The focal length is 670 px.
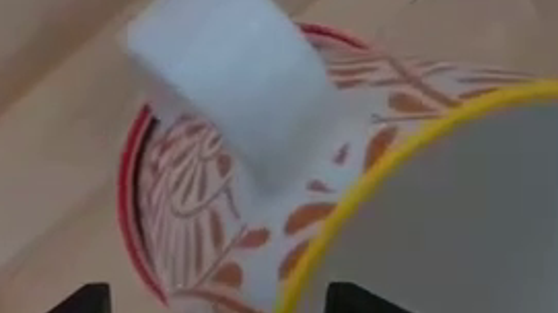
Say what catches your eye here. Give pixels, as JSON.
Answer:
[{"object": "tilted mug", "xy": [388, 237]}]

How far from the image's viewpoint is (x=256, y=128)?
0.331 ft

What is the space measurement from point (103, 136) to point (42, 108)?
2.7 cm

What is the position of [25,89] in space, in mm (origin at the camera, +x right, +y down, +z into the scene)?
(-97, -26, 247)

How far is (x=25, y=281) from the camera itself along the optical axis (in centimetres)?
26.0

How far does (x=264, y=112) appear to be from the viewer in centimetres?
10.0

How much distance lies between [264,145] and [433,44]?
0.680 feet

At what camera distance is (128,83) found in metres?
0.258

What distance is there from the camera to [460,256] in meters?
0.153

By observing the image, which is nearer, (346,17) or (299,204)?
(299,204)

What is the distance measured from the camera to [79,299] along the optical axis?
94 millimetres

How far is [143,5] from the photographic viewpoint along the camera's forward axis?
0.254m

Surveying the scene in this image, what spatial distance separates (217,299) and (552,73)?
24.8 centimetres

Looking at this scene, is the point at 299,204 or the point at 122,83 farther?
the point at 122,83

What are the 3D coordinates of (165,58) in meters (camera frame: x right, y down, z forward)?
(-0.017, -0.015, 0.099)

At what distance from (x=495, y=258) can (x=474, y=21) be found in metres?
0.169

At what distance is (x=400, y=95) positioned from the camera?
104 millimetres
